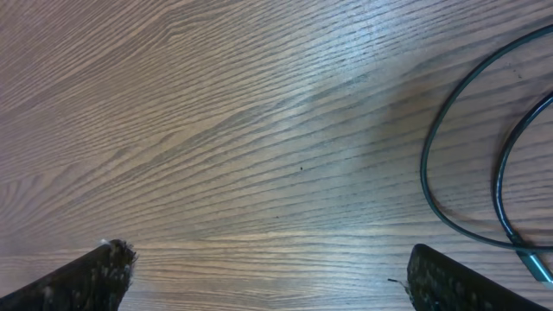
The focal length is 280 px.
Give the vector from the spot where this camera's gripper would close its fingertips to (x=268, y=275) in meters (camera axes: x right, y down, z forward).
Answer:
(-0.006, 0.091, 0.196)

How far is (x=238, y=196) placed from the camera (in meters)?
0.28

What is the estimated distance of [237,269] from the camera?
30.5 centimetres

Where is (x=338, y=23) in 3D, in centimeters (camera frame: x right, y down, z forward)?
(4.6, -9.3, 19.9)

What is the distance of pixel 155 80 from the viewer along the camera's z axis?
0.27 meters

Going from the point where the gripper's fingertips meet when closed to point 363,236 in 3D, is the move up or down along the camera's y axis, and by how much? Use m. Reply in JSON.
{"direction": "down", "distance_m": 0.036}

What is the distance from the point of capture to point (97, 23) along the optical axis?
27.5cm

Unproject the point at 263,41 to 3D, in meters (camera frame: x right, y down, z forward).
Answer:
(-0.009, -0.089, 0.222)

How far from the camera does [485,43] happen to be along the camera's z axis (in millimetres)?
173

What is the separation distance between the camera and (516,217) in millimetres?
194

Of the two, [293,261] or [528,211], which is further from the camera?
[293,261]

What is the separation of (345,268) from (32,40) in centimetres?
41.6

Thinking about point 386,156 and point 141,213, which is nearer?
point 386,156

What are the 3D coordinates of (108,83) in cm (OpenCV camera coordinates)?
(-17.4, -7.4, 29.3)

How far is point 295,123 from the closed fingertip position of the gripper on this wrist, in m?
0.15

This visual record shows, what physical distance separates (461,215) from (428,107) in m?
0.09

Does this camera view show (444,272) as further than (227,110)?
No

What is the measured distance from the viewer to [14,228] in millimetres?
458

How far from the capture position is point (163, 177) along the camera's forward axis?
0.996 feet

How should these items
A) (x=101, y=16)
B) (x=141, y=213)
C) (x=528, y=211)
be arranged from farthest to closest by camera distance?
(x=141, y=213)
(x=101, y=16)
(x=528, y=211)

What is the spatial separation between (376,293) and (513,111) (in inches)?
7.12

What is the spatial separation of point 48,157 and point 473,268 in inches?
19.09

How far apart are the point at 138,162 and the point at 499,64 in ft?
1.08

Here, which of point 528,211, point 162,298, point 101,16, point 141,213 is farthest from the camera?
point 162,298

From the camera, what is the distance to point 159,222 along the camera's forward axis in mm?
327

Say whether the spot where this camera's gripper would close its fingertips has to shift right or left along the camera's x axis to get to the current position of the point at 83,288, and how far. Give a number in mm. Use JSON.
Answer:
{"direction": "left", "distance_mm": 49}

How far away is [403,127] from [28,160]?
0.47 m
